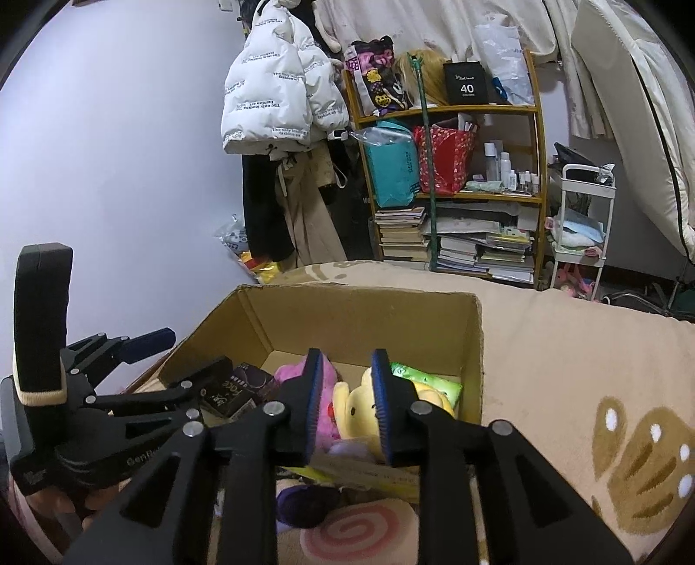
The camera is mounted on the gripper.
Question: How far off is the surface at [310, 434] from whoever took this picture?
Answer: About 2.8in.

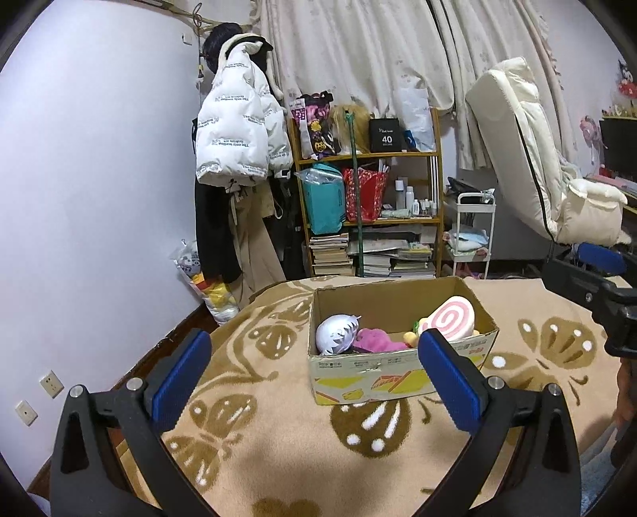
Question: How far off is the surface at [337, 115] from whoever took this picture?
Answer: About 41.3in.

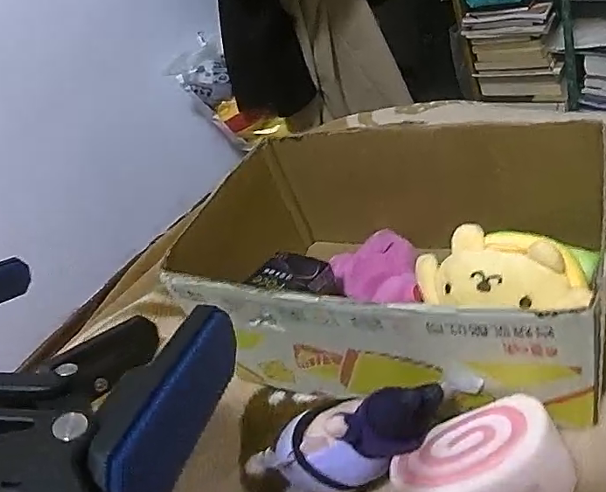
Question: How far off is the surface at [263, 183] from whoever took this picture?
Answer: About 16.0in.

